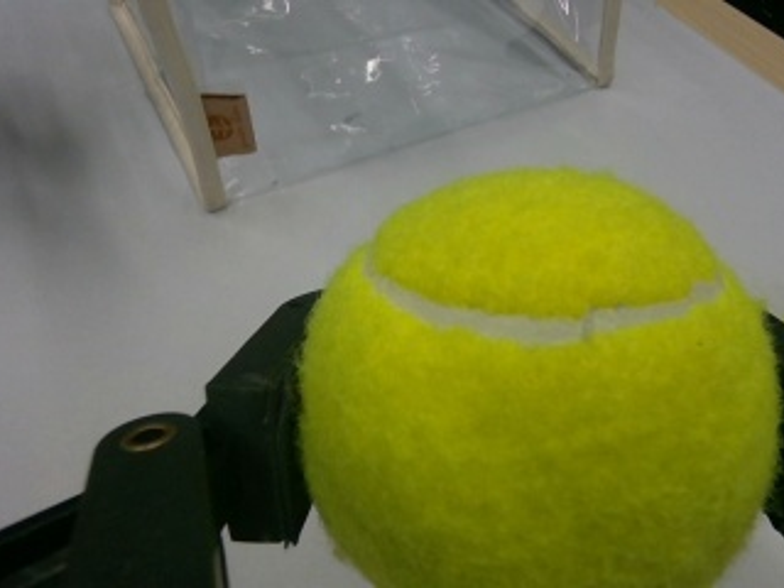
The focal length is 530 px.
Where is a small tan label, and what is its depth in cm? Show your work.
Location: (226, 123)
Edge pixels: (223, 95), (234, 153)
Span in the image = √((234 − 223)² + (153 − 95)²) = 59 px
Physical span ≈ 2.6 cm
Depth = focal length × physical span / span in the image = 530 × 2.6 / 59 = 23.4 cm
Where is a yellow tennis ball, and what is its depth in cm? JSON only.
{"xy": [540, 393], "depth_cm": 5.3}
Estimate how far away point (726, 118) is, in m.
0.327
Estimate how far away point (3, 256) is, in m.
0.233
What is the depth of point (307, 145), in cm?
28.7
